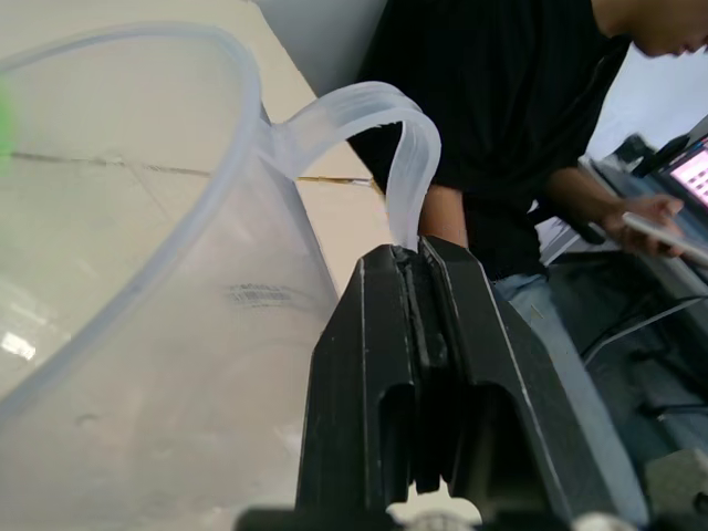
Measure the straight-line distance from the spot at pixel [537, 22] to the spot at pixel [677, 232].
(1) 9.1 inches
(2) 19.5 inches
2

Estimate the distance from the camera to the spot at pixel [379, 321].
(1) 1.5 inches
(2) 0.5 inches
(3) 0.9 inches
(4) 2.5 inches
4

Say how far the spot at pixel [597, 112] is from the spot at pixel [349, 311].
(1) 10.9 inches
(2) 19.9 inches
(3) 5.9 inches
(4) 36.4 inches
4

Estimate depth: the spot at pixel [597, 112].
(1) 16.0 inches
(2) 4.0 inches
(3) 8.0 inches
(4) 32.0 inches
4

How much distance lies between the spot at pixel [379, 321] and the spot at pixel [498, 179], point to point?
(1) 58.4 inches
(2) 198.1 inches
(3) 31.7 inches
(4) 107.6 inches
3

